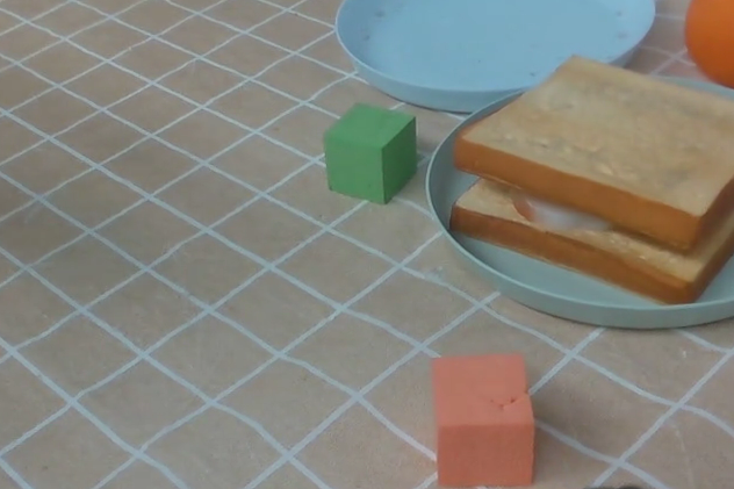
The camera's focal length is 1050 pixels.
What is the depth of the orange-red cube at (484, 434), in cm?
39.1
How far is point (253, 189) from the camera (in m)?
0.563
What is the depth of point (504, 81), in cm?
60.6
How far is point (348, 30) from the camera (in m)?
0.658
